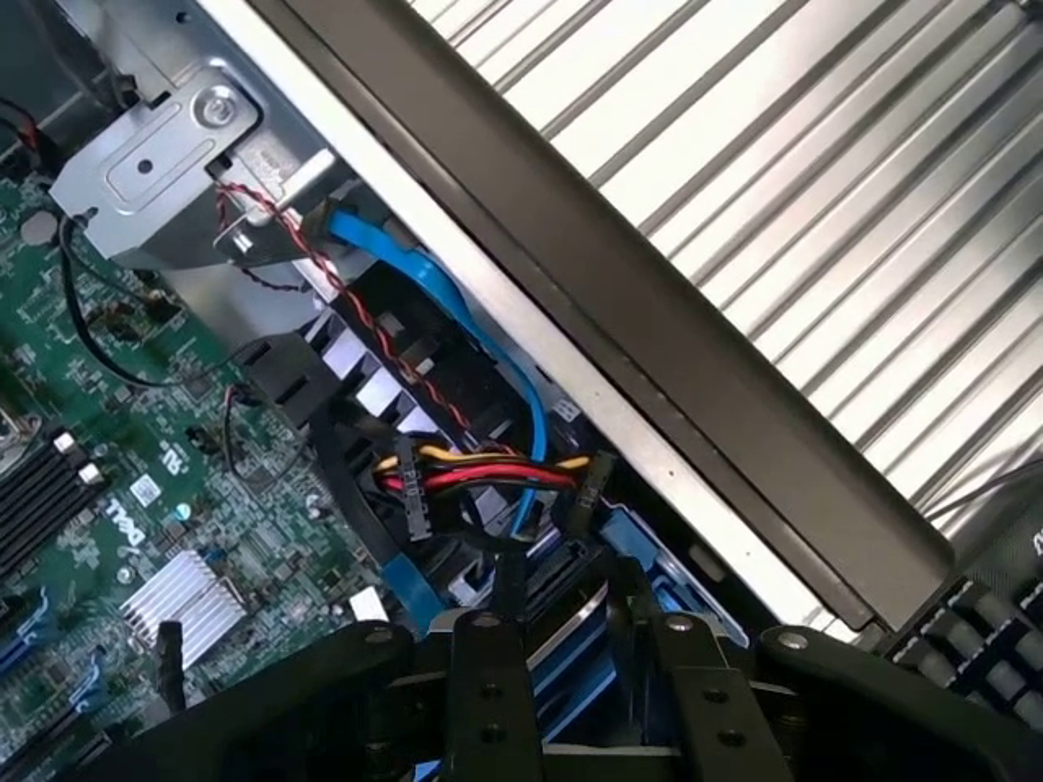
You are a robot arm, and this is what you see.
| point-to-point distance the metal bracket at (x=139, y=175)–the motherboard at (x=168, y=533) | 0.173 m |
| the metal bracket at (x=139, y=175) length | 0.080 m |
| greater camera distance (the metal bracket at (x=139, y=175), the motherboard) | The motherboard |
